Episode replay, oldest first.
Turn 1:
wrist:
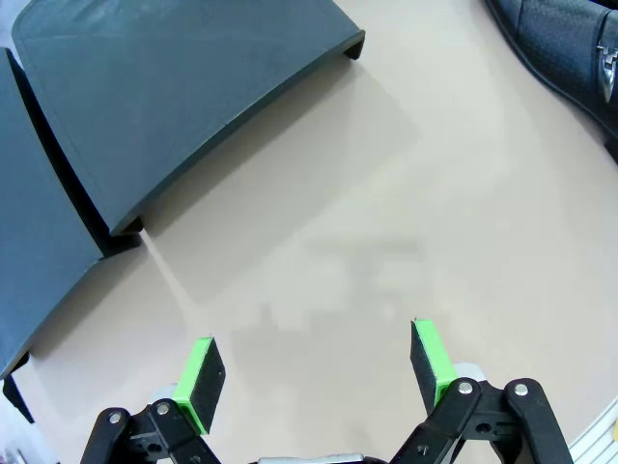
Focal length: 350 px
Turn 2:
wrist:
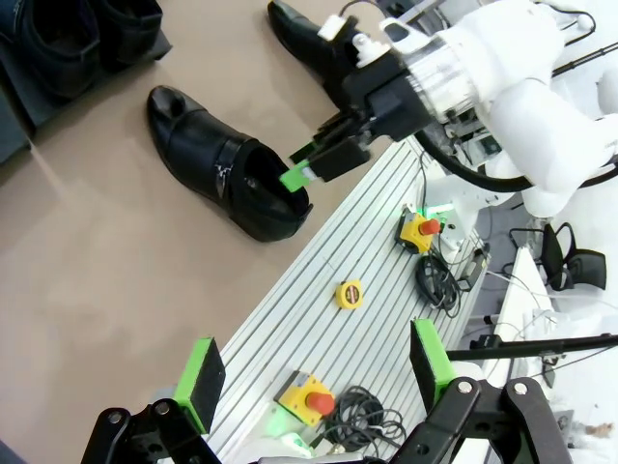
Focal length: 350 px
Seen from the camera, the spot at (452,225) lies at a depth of 0.937 m.
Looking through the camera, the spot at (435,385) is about 0.101 m away.
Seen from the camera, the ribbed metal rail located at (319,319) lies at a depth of 0.696 m.
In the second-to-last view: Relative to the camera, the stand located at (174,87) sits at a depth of 0.200 m.
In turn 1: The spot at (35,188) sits 0.203 m from the camera.
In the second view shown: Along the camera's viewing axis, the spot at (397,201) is 0.898 m out.
